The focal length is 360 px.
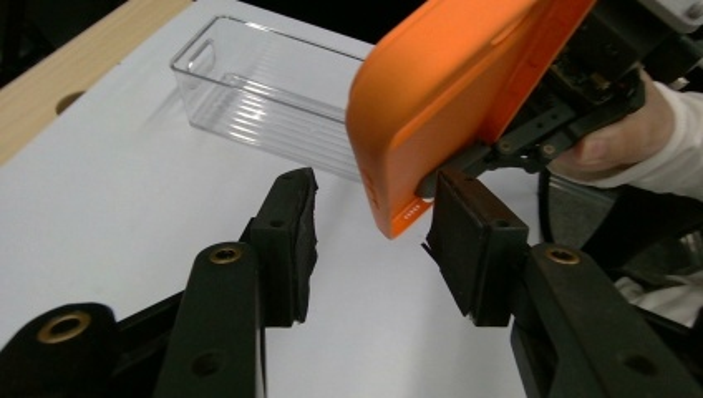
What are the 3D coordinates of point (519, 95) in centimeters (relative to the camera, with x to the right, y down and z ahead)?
(6.8, -4.2, 14.4)

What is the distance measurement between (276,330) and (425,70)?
10.40 inches

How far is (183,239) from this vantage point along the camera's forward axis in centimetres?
30.9

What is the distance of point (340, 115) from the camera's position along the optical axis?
421 mm

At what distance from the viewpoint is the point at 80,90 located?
0.409 metres

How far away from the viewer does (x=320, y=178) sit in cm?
36.9

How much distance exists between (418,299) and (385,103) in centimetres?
27.6

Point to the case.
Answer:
[431, 106]

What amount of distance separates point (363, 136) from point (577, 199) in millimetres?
1546

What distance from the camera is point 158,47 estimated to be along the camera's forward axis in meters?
0.434

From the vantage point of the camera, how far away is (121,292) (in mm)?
278

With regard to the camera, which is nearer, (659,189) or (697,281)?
(659,189)

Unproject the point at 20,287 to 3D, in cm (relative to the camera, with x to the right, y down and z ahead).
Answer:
(-24.8, 6.6, 26.8)

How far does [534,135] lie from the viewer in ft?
0.615

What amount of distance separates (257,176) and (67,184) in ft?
0.545

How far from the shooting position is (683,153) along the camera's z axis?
9.59 inches

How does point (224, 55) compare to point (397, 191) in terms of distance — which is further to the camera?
point (224, 55)

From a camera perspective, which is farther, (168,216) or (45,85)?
(45,85)
